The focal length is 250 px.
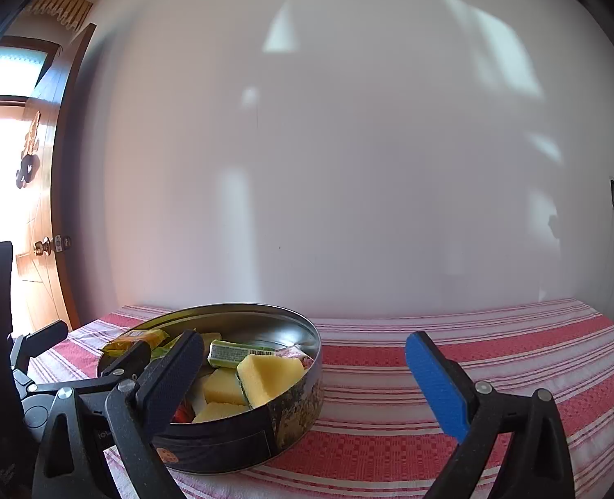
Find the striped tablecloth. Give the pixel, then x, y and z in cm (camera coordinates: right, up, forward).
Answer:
[465, 347], at (21.1, -12.8, 27.2)

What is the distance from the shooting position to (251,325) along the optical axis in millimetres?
328

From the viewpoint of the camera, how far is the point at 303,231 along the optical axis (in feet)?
1.410

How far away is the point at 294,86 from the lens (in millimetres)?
394

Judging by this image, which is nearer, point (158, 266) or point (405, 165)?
point (405, 165)

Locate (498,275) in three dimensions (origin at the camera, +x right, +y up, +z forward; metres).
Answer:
(0.337, -0.042, 0.356)

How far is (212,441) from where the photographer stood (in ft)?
0.390

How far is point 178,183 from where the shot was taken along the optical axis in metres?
0.480

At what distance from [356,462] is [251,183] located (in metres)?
0.432

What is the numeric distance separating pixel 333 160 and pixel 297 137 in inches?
2.96

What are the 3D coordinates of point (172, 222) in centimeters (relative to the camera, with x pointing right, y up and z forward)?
(-29.0, 6.1, 49.6)

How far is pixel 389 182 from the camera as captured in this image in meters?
0.384

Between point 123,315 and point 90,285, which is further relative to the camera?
point 90,285

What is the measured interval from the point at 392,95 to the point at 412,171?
13.9 centimetres

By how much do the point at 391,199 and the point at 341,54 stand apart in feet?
0.943

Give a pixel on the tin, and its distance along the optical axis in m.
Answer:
(285, 425), 0.150 m

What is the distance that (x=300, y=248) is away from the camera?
43.5 centimetres

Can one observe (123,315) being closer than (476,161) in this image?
No

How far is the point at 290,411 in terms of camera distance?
15.5cm
